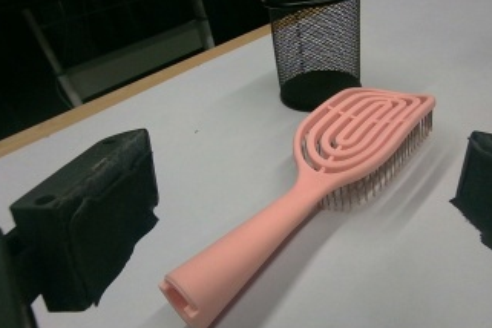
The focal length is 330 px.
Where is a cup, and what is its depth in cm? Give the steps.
Position in the image: (316, 43)
Edges: (275, 51), (359, 36)
Apparent span = sqrt((359 - 275)**2 + (51 - 36)**2) = 85 px
Physical span ~ 7.8 cm
Depth = focal length * physical span / apparent span = 330 * 7.8 / 85 = 30.3 cm
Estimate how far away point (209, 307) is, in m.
0.146
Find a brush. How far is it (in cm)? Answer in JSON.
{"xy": [327, 181], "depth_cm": 19.7}
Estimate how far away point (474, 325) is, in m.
0.148
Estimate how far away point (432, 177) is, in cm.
22.7
